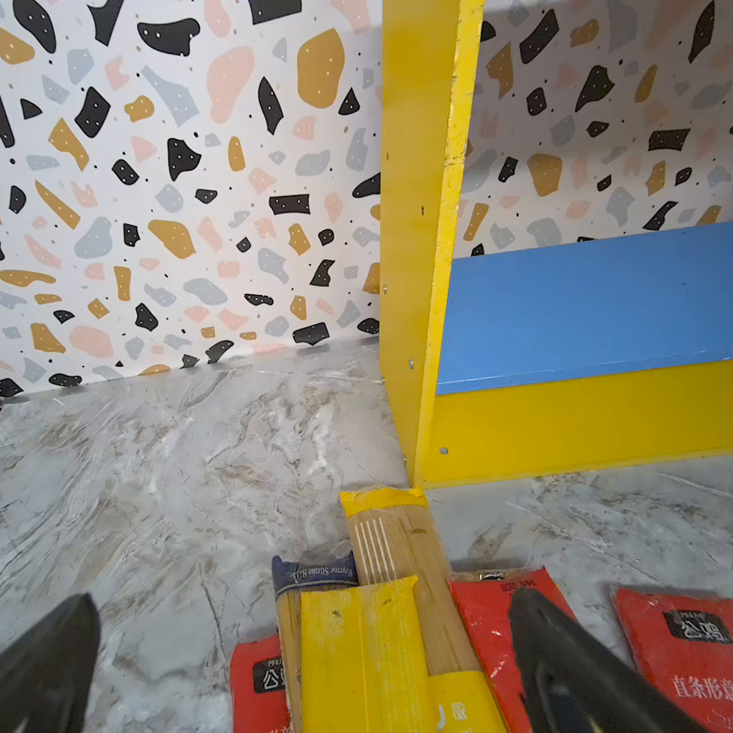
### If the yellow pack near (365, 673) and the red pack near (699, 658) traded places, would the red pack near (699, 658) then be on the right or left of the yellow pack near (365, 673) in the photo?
left

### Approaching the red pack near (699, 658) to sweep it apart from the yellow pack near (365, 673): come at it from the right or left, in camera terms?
left

